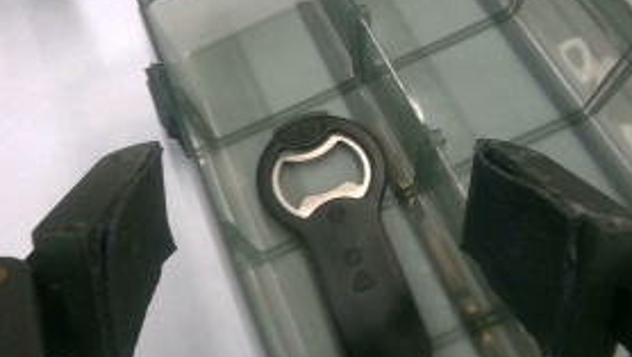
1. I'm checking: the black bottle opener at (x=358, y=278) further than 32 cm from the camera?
no
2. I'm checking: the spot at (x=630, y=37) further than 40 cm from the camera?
no
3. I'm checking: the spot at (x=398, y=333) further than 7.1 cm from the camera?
yes
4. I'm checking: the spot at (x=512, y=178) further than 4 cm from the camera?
yes
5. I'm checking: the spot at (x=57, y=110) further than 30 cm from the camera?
no
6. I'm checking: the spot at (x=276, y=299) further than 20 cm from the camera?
no
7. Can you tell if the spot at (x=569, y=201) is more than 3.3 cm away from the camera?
yes
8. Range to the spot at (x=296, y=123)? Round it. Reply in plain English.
The camera sees the spot at (x=296, y=123) at a depth of 18 cm.
